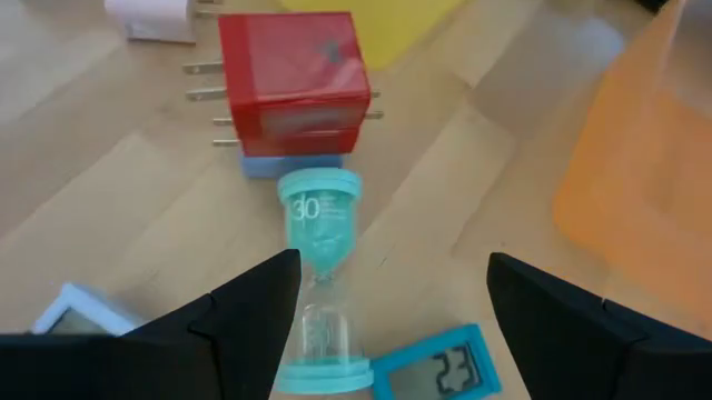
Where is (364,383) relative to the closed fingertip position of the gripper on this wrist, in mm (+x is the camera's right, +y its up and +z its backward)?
(-8, -56, -39)

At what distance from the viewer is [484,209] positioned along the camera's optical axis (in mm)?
228

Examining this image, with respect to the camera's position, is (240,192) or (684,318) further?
(684,318)

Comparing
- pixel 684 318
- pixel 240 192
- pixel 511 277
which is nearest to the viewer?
pixel 511 277

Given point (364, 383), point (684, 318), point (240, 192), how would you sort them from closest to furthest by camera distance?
point (364, 383), point (240, 192), point (684, 318)

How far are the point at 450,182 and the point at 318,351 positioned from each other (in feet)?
0.418

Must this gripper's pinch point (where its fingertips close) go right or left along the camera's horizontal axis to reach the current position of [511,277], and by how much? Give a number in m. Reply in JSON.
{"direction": "right", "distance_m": 0.028}

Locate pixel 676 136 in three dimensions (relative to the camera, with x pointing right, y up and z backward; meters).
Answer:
(0.248, 0.053, -0.278)

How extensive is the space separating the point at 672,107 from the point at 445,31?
0.640 ft

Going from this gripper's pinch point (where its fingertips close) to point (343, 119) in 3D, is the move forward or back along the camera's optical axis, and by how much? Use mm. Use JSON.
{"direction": "forward", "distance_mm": 48}

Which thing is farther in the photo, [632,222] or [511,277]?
[632,222]

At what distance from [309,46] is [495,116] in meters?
0.158

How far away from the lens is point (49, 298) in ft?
0.560

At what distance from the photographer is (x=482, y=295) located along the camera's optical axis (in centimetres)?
20.9

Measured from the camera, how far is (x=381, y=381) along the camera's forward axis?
6.75 inches

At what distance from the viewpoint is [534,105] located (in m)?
0.263

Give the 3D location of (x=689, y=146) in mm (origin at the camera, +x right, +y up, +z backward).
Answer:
(256, 45, -277)

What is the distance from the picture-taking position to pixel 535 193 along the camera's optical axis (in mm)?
238

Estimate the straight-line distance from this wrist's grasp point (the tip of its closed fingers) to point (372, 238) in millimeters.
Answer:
99

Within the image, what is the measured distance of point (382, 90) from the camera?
0.798ft

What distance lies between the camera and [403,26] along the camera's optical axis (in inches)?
10.34

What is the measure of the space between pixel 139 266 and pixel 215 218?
1.71 inches

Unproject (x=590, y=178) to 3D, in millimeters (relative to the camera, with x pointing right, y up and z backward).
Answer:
(131, 14, -203)

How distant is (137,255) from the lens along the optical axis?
184 millimetres

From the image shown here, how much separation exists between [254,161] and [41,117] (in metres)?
0.124

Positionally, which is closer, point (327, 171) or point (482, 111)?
point (327, 171)

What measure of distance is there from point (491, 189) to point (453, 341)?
0.101 metres
